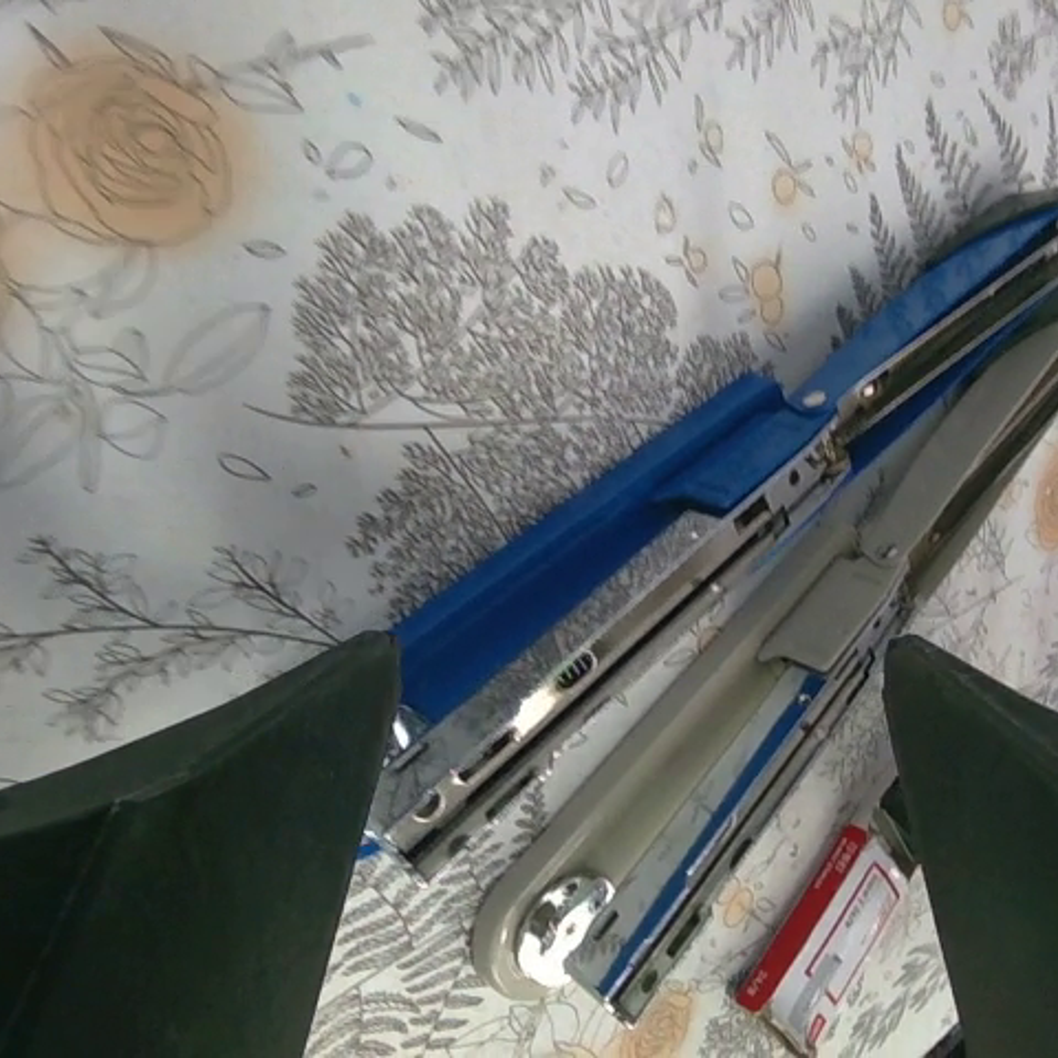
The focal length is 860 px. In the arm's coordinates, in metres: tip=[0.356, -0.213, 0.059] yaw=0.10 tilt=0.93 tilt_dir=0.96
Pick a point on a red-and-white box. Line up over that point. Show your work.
Red-and-white box: at (796, 986)
Going straight down, the gripper lands at: (510, 597)
Error right in the picture ≈ 0.097 m
Error up in the picture ≈ -0.146 m
Picture right, in the arm's axes = (cos(yaw), sin(yaw)) = (cos(0.10), sin(0.10)) = (0.995, 0.100)
Picture up, in the arm's axes = (-sin(yaw), cos(yaw)) = (-0.100, 0.995)
Move = error right × picture right + error up × picture up = 0.097 × (0.995, 0.100) + (-0.146) × (-0.100, 0.995) = (0.111, -0.136) m
Goal = tip + move = (0.356, -0.213) + (0.111, -0.136) = (0.467, -0.349) m
Distance to move = √(0.111² + (-0.136)²) = 0.176 m
Lined up to begin with (within 0.02 m)? 0.176 ≥ 0.02, so no
